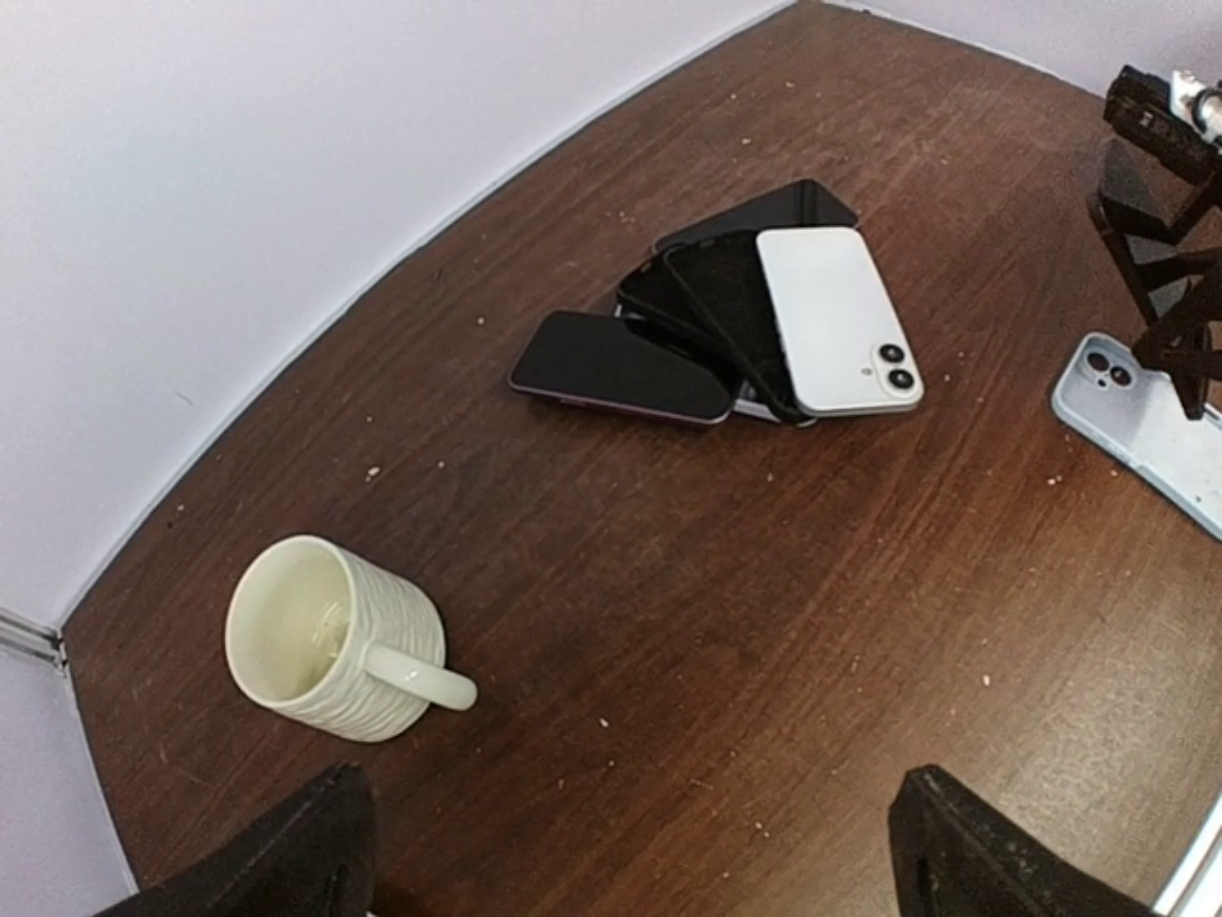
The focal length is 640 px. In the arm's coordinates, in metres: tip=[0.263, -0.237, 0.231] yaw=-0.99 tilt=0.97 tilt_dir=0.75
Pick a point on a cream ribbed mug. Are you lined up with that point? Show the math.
Cream ribbed mug: at (312, 602)
Where the gripper would land if lowered straight down: (741, 814)
Error right in the picture ~ -0.238 m
Error up in the picture ~ 0.107 m
Picture right, in the arm's axes = (cos(yaw), sin(yaw)) = (cos(-0.99), sin(-0.99)) = (0.549, -0.836)
Picture up, in the arm's axes = (-sin(yaw), cos(yaw)) = (0.836, 0.549)
Move = error right * picture right + error up * picture up = -0.238 * (0.549, -0.836) + 0.107 * (0.836, 0.549) = (-0.041, 0.258) m
Goal = tip + move = (0.263, -0.237) + (-0.041, 0.258) = (0.222, 0.021) m
Length of the move = sqrt((-0.041)**2 + 0.258**2) = 0.261 m
Lined up (within 0.02 m)? 0.261 >= 0.02, so no
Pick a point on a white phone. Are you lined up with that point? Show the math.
White phone: at (846, 348)
Where the gripper would land if lowered straight down: (741, 814)
Error right in the picture ~ 0.077 m
Error up in the picture ~ 0.226 m
Picture right, in the arm's axes = (cos(yaw), sin(yaw)) = (cos(-0.99), sin(-0.99)) = (0.549, -0.836)
Picture up, in the arm's axes = (-sin(yaw), cos(yaw)) = (0.836, 0.549)
Move = error right * picture right + error up * picture up = 0.077 * (0.549, -0.836) + 0.226 * (0.836, 0.549) = (0.231, 0.060) m
Goal = tip + move = (0.263, -0.237) + (0.231, 0.060) = (0.494, -0.177) m
Length of the move = sqrt(0.231**2 + 0.060**2) = 0.239 m
Lined up (within 0.02 m)? 0.239 >= 0.02, so no
